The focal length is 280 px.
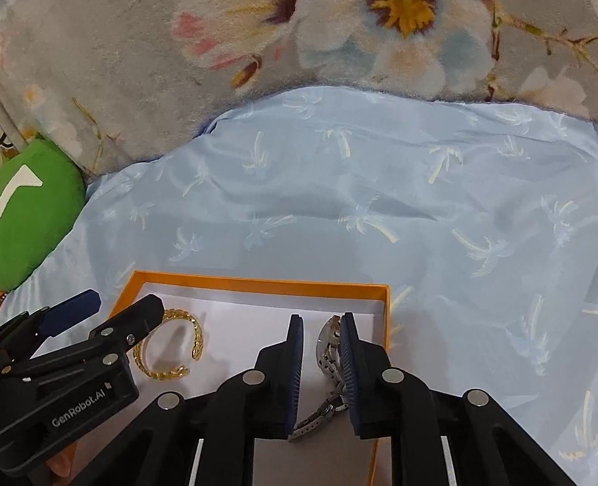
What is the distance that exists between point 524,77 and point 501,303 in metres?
0.282

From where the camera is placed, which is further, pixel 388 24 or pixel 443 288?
pixel 388 24

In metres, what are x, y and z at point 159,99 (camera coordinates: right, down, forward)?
(-0.201, -0.205, 0.323)

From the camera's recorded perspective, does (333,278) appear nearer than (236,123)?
Yes

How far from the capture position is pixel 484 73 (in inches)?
8.87

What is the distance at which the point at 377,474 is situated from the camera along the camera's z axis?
4.04 inches

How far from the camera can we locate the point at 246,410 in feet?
0.210

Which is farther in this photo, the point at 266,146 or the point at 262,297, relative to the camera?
the point at 266,146

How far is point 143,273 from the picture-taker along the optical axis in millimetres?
209

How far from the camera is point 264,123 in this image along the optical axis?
0.291m

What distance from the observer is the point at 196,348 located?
17.6 cm

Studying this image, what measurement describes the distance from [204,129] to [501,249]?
1.286 ft

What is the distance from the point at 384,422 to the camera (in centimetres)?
6.2

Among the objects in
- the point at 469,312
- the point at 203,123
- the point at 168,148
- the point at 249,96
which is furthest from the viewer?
the point at 168,148

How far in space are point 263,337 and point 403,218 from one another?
0.139m

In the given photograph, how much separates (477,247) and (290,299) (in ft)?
0.467

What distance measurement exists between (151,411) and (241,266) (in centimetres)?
17.1

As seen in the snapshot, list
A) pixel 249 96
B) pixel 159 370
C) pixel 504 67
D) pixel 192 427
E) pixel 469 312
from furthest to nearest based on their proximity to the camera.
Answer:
pixel 249 96 → pixel 504 67 → pixel 159 370 → pixel 469 312 → pixel 192 427

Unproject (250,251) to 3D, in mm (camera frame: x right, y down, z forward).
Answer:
(-42, 7, 237)

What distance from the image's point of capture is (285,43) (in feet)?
0.828

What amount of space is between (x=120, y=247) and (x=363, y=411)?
317mm

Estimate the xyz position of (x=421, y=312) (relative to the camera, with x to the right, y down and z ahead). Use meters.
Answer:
(0.077, 0.044, 0.160)

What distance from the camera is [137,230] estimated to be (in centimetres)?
29.0
